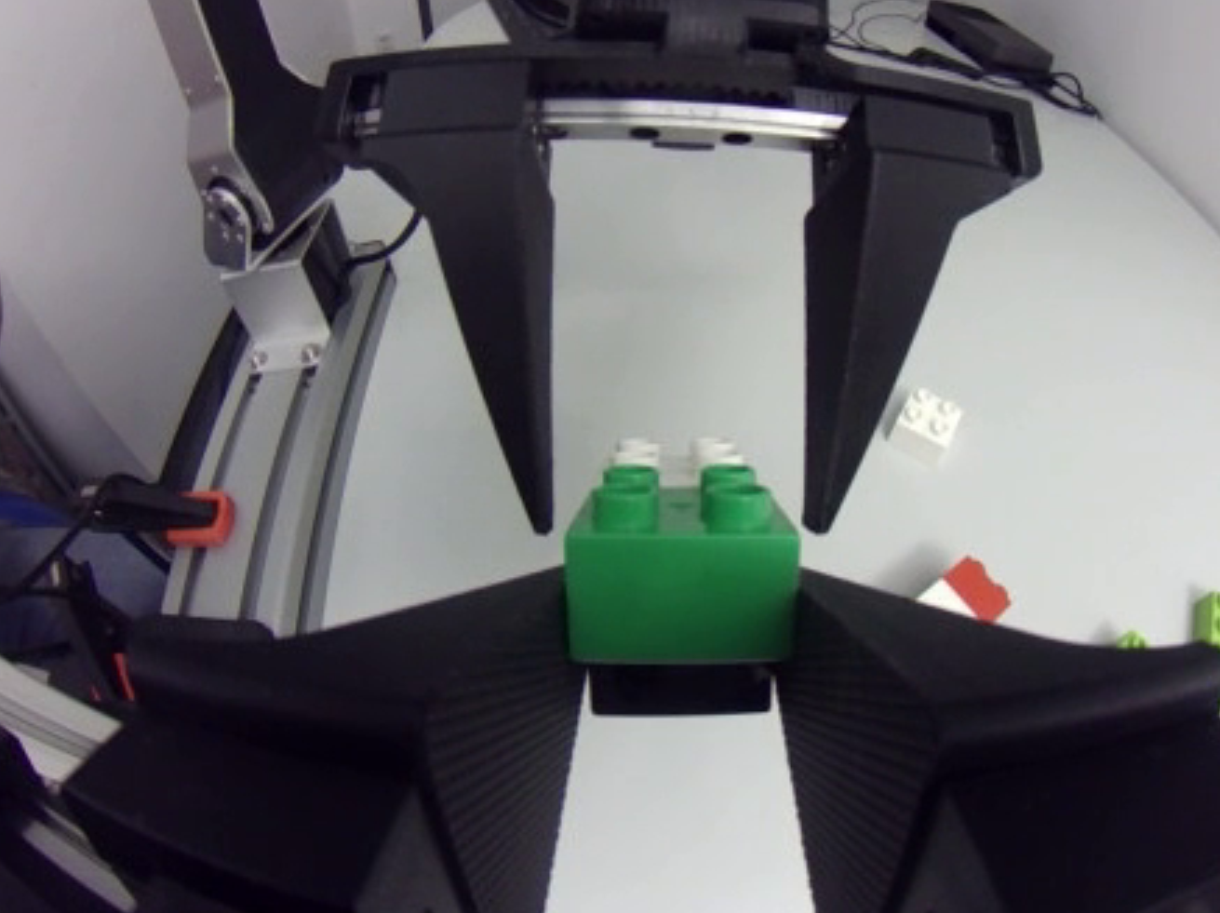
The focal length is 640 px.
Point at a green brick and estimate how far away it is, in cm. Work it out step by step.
Pixel: (679, 554)
Edges: (565, 565), (797, 565)
Apparent size = 797 − 565 = 232 px
True size ≈ 3.1 cm
Depth = focal length × true size / apparent size = 640 × 3.1 / 232 = 8.6 cm
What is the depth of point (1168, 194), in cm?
59.6
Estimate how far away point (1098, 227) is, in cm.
51.6
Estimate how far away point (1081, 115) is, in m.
0.723
